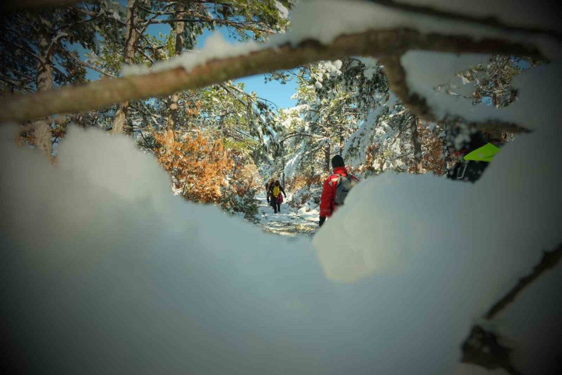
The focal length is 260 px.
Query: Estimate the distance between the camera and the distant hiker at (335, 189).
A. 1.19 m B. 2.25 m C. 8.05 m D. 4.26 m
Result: D
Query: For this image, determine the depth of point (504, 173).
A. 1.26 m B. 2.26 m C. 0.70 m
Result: A
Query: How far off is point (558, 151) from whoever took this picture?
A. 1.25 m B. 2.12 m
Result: A
